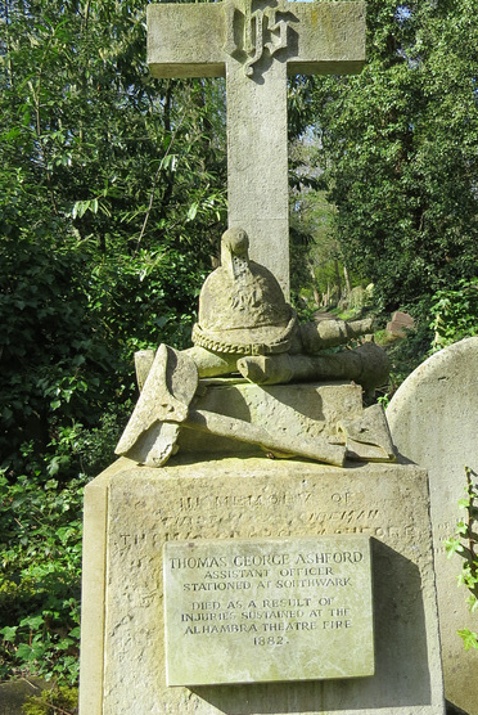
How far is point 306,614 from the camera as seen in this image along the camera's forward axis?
211cm

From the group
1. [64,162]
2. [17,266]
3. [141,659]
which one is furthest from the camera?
[64,162]

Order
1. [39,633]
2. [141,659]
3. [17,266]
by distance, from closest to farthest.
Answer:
[141,659], [39,633], [17,266]

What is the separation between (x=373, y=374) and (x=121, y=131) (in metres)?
5.92

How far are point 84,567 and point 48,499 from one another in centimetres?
230

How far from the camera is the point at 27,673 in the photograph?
3040 mm

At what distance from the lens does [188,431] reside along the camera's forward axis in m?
2.34

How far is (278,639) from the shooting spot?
2094 millimetres

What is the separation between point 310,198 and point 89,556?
24.6m

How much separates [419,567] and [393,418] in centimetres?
140

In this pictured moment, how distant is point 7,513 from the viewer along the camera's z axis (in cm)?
418

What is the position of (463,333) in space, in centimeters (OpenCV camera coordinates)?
(184, -20, 586)

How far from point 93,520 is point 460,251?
11.8 metres

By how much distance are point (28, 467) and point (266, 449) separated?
320cm

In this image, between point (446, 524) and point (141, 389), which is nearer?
point (141, 389)

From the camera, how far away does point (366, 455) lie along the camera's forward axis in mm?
2233

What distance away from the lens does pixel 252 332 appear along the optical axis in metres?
2.34

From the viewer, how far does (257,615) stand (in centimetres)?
210

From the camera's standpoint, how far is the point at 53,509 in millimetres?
4312

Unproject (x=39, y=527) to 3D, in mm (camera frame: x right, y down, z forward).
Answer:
(-1139, 971, 4157)

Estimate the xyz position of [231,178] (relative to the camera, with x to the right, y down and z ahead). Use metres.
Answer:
(-0.04, -0.92, 3.69)

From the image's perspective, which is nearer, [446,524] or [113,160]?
[446,524]
